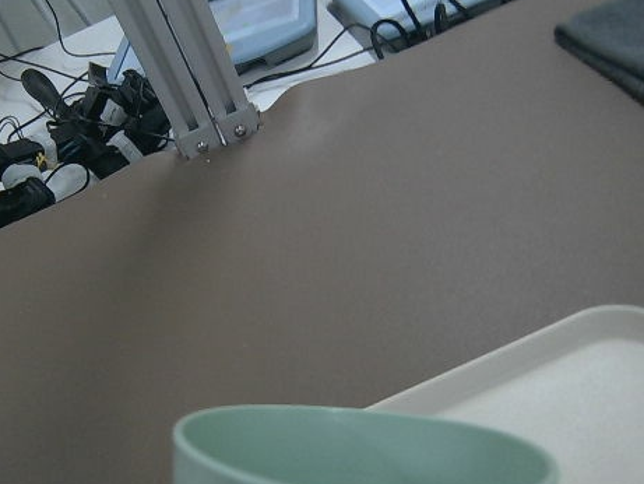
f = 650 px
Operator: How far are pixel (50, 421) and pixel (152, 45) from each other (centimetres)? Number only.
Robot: 26.7
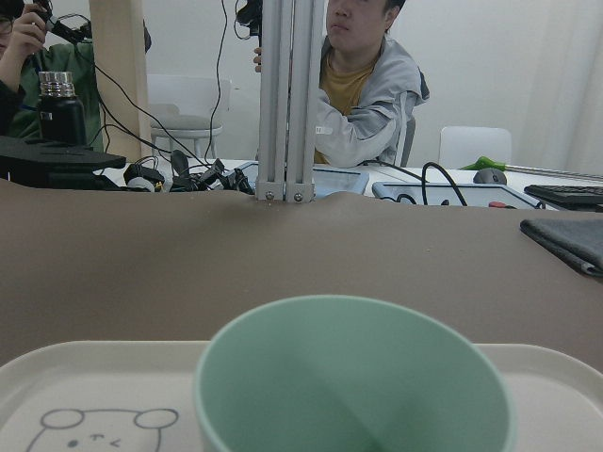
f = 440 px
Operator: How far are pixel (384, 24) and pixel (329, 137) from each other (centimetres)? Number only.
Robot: 33.5
